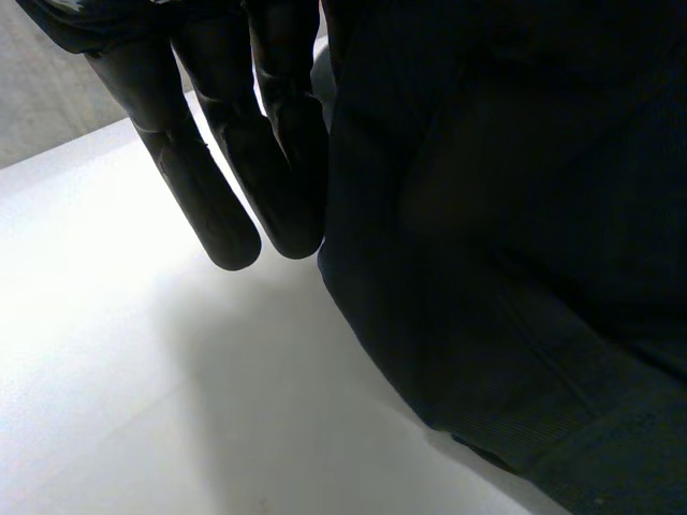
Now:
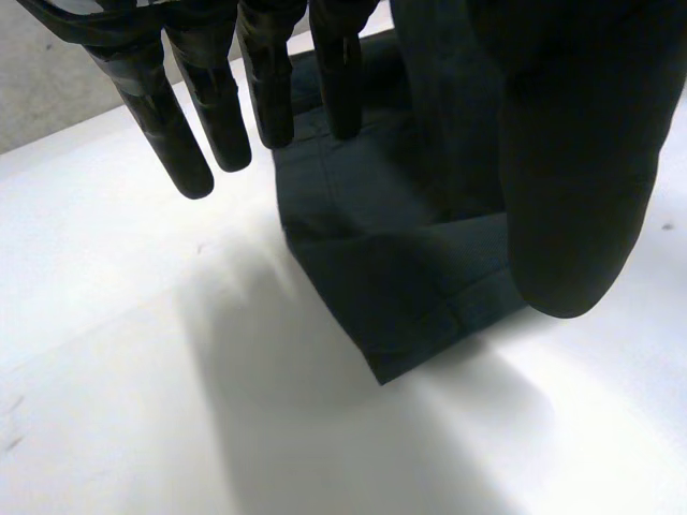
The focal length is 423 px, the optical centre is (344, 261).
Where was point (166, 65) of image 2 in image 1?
[10, 138]
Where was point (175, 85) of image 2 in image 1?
[24, 161]
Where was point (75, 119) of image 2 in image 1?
out of view
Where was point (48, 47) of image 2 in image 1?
out of view
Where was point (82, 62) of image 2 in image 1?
out of view
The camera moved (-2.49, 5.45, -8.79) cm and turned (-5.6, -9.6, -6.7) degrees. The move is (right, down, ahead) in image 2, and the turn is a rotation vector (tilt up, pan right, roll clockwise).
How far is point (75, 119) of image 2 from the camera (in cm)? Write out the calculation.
Match in image 1: out of view, so can't triangulate
Estimated depth ≈ 61.9 cm
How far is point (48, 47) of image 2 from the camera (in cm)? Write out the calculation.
Match in image 1: out of view, so can't triangulate
Estimated depth ≈ 56.9 cm
